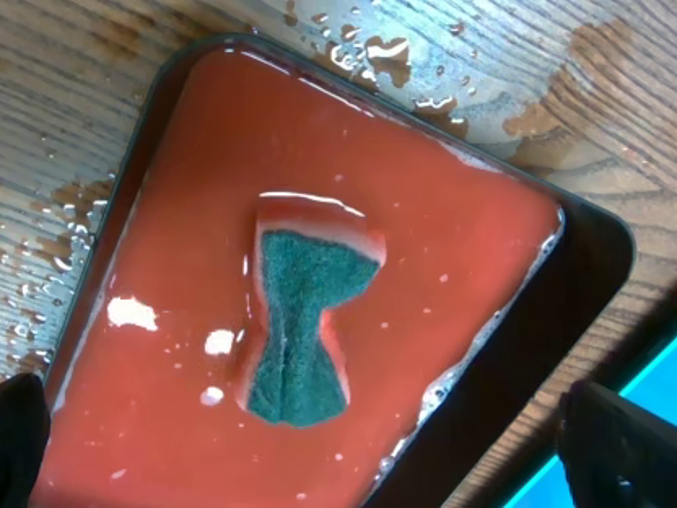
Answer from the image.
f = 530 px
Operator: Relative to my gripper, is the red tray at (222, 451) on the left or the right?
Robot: left
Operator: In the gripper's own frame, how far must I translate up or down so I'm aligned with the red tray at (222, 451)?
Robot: 15.0 cm down
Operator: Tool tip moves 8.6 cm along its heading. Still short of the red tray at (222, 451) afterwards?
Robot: yes
